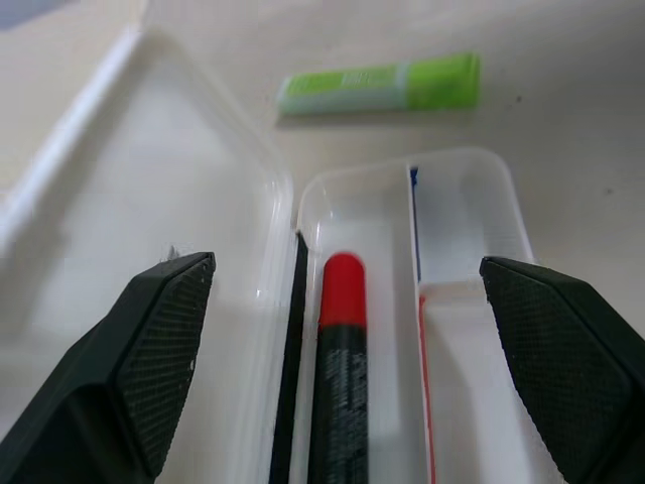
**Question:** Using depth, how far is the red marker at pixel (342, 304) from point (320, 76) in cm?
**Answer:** 16.6 cm

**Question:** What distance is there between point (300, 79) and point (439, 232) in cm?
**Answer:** 15.6 cm

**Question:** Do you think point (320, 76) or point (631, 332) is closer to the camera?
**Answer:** Point (631, 332)

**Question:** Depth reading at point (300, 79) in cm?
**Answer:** 26.1 cm

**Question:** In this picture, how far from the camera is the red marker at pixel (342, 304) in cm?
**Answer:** 15.2 cm

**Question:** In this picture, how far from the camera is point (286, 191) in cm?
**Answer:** 19.5 cm

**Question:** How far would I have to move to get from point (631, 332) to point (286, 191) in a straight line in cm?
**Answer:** 15.4 cm

